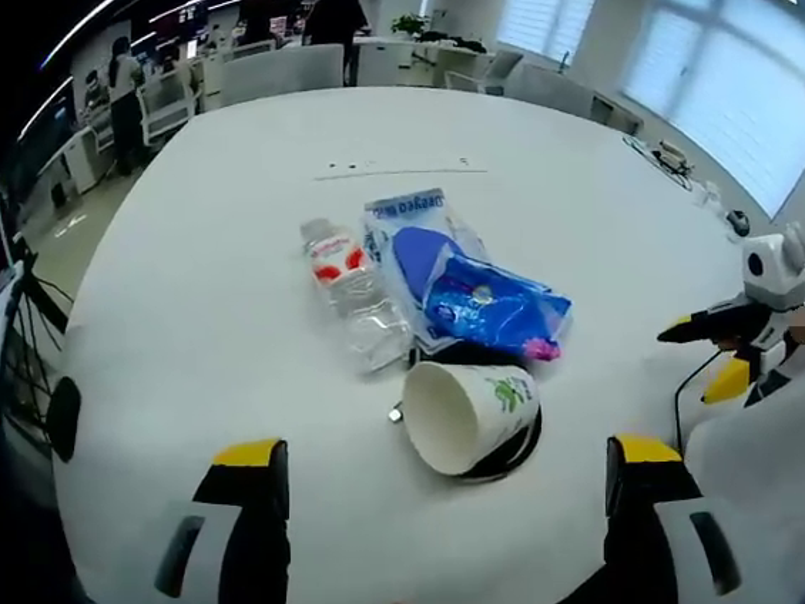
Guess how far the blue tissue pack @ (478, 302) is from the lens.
10.6 inches
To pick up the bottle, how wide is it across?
1.8 inches
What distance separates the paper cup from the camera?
6.5 inches
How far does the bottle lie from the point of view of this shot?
9.2 inches
